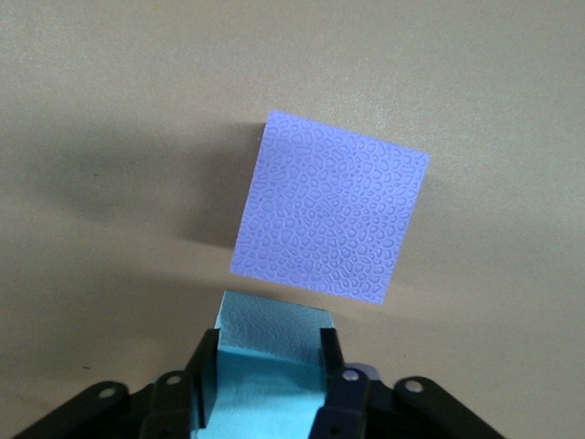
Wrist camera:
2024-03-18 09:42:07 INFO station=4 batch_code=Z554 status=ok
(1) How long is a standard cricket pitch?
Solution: A standard cricket pitch is 22 yards long, or about 20 metres.
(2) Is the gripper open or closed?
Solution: The gripper is partly open, with its jaws on either side of a light blue block.
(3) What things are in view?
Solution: A purple textured block, a light blue block and black gripper jaws are in view over a plain beige surface.
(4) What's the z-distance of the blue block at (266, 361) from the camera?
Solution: 0.14 metres
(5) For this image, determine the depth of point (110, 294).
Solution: 0.18 metres
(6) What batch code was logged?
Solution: Z554
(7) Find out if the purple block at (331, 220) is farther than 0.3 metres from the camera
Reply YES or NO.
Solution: NO
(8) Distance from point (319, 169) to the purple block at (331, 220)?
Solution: 0.02 metres
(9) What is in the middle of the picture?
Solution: a purple textured block
